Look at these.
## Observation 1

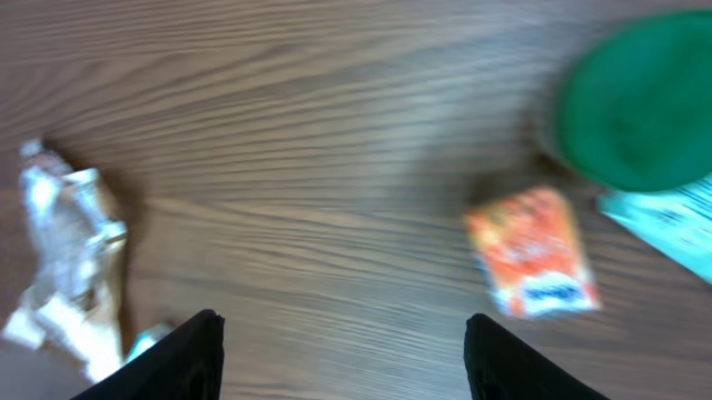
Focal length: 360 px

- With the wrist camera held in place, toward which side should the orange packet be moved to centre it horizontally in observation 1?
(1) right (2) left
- (2)
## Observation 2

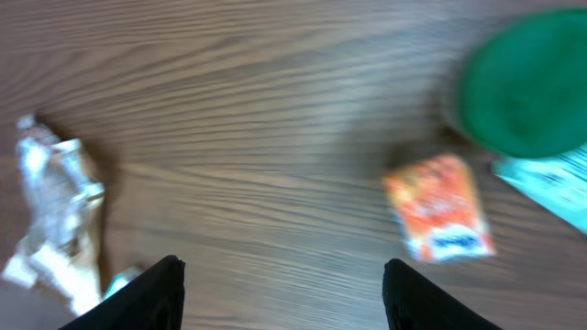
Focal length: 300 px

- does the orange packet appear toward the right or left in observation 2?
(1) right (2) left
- (1)
